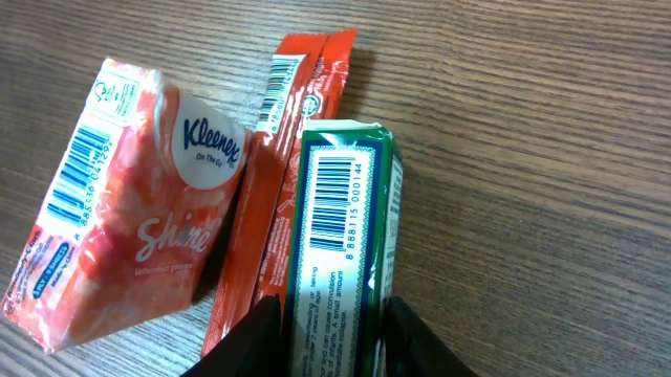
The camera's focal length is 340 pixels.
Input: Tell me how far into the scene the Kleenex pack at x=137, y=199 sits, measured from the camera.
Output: 8.6 cm
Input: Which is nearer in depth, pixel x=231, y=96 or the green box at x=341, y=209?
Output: the green box at x=341, y=209
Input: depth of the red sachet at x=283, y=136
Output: 11.8 cm
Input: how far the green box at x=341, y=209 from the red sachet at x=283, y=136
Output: 4.9 cm
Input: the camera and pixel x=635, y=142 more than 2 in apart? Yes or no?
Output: yes
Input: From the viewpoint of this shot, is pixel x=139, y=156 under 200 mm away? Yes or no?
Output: yes
